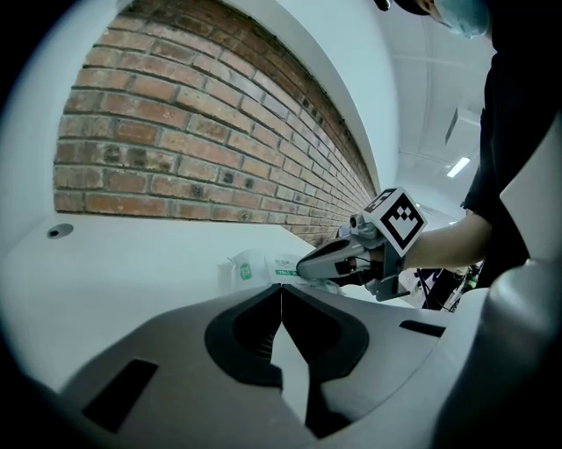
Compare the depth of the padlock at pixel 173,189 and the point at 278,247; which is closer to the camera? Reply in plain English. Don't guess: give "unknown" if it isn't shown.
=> unknown
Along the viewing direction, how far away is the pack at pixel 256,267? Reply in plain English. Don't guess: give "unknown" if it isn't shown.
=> Approximately 18.0 centimetres.
